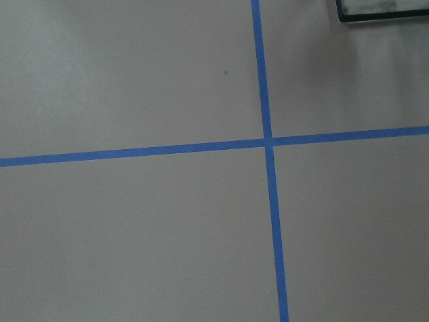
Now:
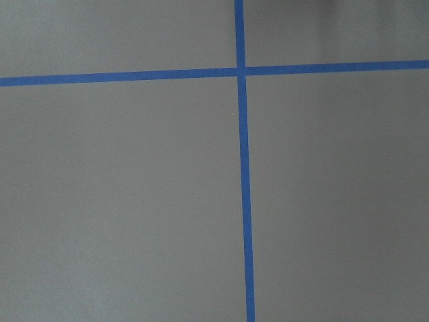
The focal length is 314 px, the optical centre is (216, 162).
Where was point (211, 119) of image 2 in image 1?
[240, 188]
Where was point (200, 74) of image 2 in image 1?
[229, 145]
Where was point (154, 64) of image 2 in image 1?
[185, 137]
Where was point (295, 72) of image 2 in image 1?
[321, 141]
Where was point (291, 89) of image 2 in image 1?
[318, 157]
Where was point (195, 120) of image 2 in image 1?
[225, 189]
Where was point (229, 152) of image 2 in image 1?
[259, 221]
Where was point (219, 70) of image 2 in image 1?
[247, 142]
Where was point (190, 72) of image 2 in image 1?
[220, 144]
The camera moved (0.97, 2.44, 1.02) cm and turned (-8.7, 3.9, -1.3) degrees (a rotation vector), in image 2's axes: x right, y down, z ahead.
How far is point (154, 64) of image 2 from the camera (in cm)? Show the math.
In image 1: (185, 137)
Lens distortion: small
Corrected for the turn = (185, 137) rotated by (8.7, -3.9, 1.3) degrees = (163, 87)
Disparity in y = 87 − 64 = 23 px
Pixels from centre = 87 − 162 = -75 px
Depth = (focal length × move down − pixels from centre × move ahead) / disparity = (314 × 2.44 − (-75) × 1.02) / 23 = (766.16 − (-76.5)) / 23 = 842.66 / 23 = 36.6 cm
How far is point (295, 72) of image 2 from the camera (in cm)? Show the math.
In image 1: (321, 141)
Lens distortion: small
Corrected for the turn = (321, 141) rotated by (8.7, -3.9, 1.3) degrees = (301, 95)
Disparity in y = 95 − 72 = 23 px
Pixels from centre = 95 − 162 = -67 px
Depth = (focal length × move down − pixels from centre × move ahead) / disparity = (314 × 2.44 − (-67) × 1.02) / 23 = (766.16 − (-68.34)) / 23 = 834.5 / 23 = 36.3 cm
